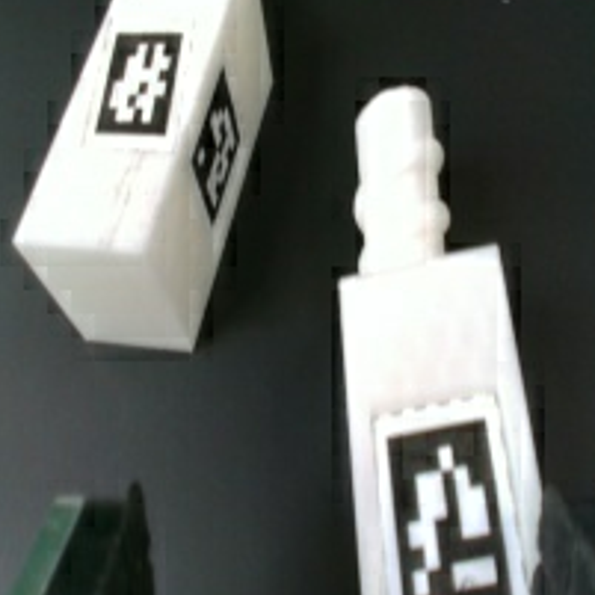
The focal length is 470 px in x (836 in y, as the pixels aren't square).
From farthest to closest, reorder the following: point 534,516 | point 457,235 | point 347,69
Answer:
point 347,69 → point 457,235 → point 534,516

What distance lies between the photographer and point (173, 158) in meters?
0.121

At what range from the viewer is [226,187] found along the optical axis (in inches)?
5.81

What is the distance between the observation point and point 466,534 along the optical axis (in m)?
0.089

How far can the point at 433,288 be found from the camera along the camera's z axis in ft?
0.335

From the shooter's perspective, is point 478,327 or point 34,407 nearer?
point 478,327

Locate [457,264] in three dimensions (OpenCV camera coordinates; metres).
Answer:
(0.035, -0.004, 0.103)

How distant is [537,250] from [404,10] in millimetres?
67

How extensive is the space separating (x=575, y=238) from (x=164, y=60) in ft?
0.401

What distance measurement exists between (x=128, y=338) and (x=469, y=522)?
0.103 metres

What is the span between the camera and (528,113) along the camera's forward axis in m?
0.150

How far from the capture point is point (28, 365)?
0.498ft

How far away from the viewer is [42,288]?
0.158 meters

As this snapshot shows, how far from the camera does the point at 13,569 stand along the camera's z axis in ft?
0.443

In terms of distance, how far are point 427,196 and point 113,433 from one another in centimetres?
9.8

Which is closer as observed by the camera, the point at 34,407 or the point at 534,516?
the point at 534,516

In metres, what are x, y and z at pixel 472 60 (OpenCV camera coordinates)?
(0.060, -0.046, 0.158)

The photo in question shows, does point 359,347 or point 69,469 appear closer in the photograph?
point 359,347

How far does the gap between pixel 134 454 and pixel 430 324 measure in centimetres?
8.8

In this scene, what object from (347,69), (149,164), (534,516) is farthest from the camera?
(347,69)

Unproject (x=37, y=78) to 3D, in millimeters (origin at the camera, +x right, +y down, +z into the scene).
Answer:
(-100, -48, 184)

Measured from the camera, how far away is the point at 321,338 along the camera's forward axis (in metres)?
0.139

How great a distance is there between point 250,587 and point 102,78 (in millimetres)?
87
